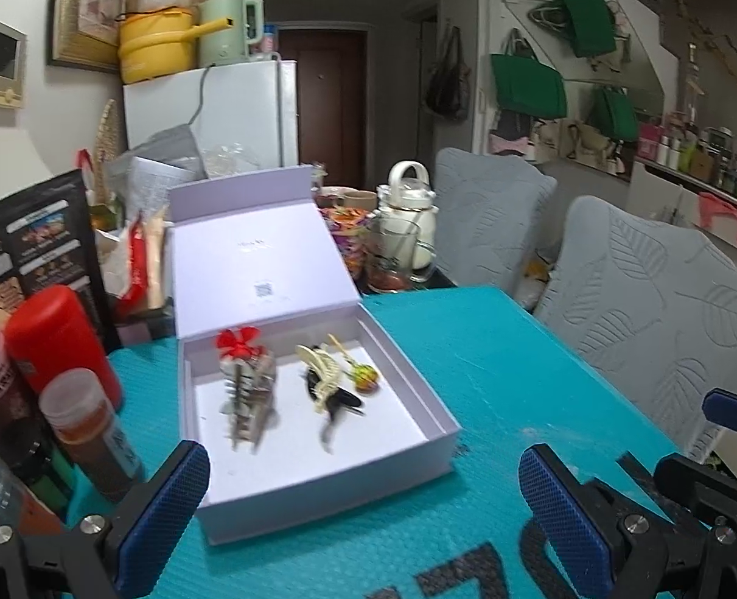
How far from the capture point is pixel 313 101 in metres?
3.491

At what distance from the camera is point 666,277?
44.9cm

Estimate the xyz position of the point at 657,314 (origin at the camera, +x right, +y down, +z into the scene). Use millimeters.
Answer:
(443, 11, 447)

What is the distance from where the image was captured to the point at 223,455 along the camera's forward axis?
0.314m

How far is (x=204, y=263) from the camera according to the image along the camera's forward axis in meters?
0.457

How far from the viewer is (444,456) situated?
295 millimetres

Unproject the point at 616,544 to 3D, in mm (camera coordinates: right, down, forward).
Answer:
(54, 50, 53)

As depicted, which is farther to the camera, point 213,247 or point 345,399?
point 213,247

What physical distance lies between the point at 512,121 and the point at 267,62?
141.9cm

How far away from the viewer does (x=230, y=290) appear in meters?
0.435

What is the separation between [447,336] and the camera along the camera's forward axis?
493mm

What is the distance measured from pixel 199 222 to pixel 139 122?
65.8cm

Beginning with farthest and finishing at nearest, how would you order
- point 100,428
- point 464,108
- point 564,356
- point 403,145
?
point 403,145
point 464,108
point 564,356
point 100,428

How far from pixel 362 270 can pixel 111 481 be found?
513 mm

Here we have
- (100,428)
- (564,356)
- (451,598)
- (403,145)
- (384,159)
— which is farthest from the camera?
(384,159)

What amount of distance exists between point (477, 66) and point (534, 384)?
1917 millimetres

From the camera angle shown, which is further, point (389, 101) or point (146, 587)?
point (389, 101)

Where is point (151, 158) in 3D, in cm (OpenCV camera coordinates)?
(-38.6, -26.4, 56.0)

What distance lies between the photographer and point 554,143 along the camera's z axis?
76.50 inches

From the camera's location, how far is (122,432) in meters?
0.255

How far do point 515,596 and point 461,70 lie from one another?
2409 mm

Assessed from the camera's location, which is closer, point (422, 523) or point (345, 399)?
point (422, 523)

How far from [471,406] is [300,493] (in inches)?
8.58
